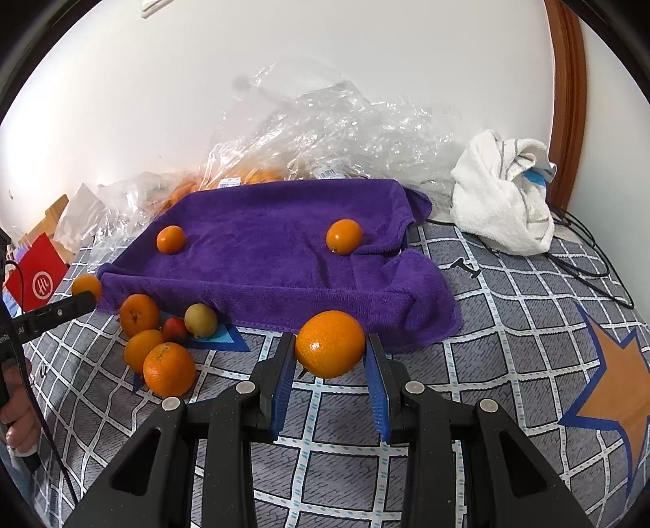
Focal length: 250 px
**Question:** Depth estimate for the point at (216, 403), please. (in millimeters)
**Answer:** 66 millimeters

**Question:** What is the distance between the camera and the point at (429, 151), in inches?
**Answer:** 13.4 inches

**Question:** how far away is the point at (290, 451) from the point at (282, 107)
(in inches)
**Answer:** 18.2 inches

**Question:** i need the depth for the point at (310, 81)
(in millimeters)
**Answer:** 332 millimeters

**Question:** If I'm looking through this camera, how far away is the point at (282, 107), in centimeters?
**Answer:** 35.7 centimeters

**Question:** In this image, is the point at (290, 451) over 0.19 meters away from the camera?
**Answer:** no

